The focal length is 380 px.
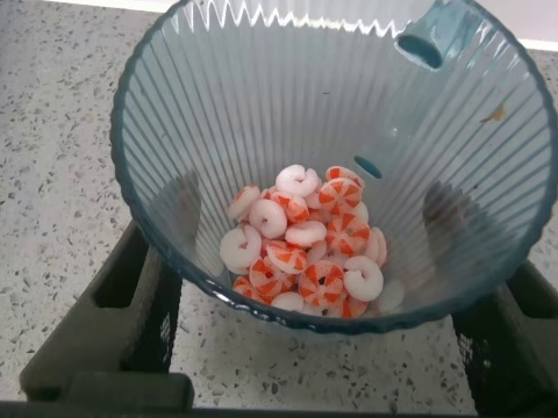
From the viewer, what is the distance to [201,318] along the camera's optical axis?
158 millimetres

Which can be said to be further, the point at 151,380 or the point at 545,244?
the point at 545,244

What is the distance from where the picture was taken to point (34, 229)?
0.175 m

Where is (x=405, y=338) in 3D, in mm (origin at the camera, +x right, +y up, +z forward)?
(52, -53, 154)

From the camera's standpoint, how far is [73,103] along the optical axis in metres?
0.207

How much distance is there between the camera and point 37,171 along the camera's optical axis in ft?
0.619

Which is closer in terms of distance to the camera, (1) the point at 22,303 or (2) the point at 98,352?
(2) the point at 98,352

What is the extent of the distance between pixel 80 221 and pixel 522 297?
17.5 centimetres

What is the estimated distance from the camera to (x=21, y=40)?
22.8cm

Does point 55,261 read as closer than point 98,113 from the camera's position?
Yes

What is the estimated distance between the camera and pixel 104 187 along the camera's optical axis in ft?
0.606

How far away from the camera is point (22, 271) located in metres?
0.167

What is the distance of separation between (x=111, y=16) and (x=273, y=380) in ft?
0.760

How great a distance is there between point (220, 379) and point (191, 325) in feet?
0.080

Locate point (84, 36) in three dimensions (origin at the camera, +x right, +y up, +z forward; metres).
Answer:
(-0.118, 0.105, 0.229)

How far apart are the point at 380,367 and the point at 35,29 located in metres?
0.271

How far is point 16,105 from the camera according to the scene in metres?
0.207
